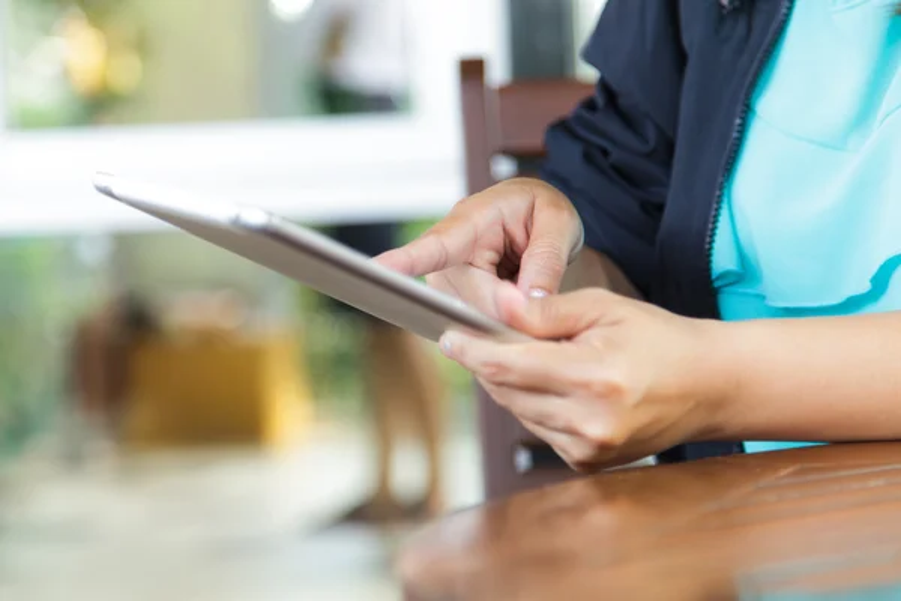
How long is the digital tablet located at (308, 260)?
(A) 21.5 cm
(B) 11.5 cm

(A) 21.5 cm

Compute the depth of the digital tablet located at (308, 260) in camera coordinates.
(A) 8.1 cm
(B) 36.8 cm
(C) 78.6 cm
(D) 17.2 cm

(C) 78.6 cm

